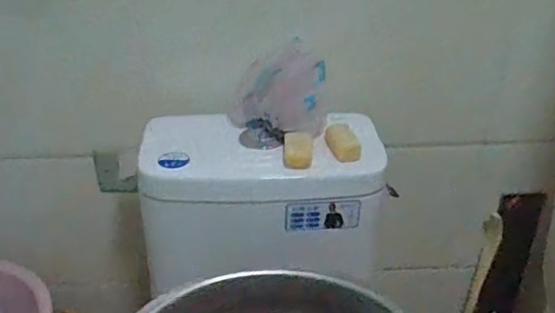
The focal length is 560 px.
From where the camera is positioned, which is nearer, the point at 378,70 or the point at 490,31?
the point at 490,31

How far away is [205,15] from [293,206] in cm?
48.5

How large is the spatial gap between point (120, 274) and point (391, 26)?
0.786 meters

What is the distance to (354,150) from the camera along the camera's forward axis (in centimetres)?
81.8

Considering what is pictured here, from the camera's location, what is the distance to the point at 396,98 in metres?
1.209

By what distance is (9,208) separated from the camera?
44.77 inches

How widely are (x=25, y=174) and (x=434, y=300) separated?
943mm

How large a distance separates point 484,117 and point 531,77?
4.96 inches

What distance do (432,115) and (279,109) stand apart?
1.516 ft

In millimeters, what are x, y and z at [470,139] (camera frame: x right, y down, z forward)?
(389, -33, 1136)

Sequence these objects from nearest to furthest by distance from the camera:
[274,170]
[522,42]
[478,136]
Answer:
[274,170] → [522,42] → [478,136]

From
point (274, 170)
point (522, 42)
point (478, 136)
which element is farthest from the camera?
point (478, 136)

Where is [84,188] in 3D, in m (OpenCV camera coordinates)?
(-0.408, 0.067, 1.187)

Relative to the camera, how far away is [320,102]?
0.866 meters

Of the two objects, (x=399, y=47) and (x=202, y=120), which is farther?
(x=399, y=47)

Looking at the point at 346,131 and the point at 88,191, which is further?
the point at 88,191

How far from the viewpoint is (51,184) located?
3.815ft

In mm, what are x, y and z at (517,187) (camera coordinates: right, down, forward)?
(474, 62, 1113)

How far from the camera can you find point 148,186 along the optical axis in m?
0.804

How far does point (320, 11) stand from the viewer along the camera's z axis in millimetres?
1191

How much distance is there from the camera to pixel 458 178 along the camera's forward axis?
1183mm

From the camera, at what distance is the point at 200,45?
1.116m

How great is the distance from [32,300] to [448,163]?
0.832m
